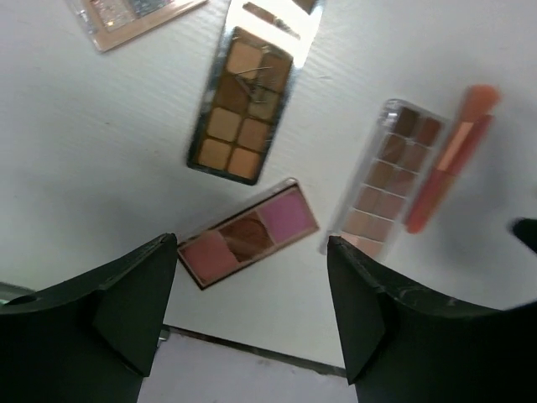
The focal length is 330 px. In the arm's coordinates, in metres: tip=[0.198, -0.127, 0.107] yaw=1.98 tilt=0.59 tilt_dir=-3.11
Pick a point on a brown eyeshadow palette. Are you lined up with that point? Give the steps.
Brown eyeshadow palette: pixel (409, 134)
Where the gripper would land: (224, 184)
Offset right in the picture ≈ 0.137 m
Offset up in the picture ≈ 0.033 m
Picture right, in the arm's axes = (cos(yaw), sin(yaw)) = (cos(1.98), sin(1.98)) = (-0.398, 0.917)
Picture up, in the arm's axes = (-sin(yaw), cos(yaw)) = (-0.917, -0.398)
Move = offset right * picture right + offset up * picture up = 0.137 * (-0.398, 0.917) + 0.033 * (-0.917, -0.398) = (-0.085, 0.112) m
Target = tip + move = (0.198, -0.127) + (-0.085, 0.112) = (0.113, -0.015) m
Length of the move = sqrt((-0.085)^2 + 0.112^2) = 0.141 m
Lined up (within 0.02 m)? 0.141 >= 0.02, so no
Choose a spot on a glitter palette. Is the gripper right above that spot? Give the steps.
Glitter palette: pixel (112, 21)
Where the gripper would land: (224, 184)
Offset right in the picture ≈ -0.060 m
Offset up in the picture ≈ 0.102 m
Picture right, in the arm's axes = (cos(yaw), sin(yaw)) = (cos(1.98), sin(1.98)) = (-0.398, 0.917)
Picture up, in the arm's axes = (-sin(yaw), cos(yaw)) = (-0.917, -0.398)
Move = offset right * picture right + offset up * picture up = -0.060 * (-0.398, 0.917) + 0.102 * (-0.917, -0.398) = (-0.070, -0.096) m
Target = tip + move = (0.198, -0.127) + (-0.070, -0.096) = (0.128, -0.223) m
Length of the move = sqrt((-0.070)^2 + (-0.096)^2) = 0.119 m
Lined up (within 0.02 m)? 0.119 >= 0.02, so no
